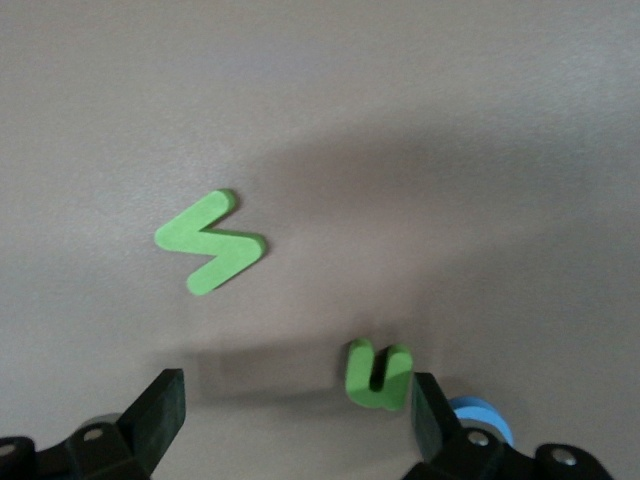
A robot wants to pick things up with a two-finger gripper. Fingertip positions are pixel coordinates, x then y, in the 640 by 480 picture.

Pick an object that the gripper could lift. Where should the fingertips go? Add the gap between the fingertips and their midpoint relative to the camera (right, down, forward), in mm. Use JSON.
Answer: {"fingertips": [[148, 158], [273, 322]], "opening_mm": 77, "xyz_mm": [-42, -1, 146]}

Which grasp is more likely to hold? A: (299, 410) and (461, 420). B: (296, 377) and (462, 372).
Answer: B

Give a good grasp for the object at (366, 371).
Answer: [[317, 360], [434, 381]]

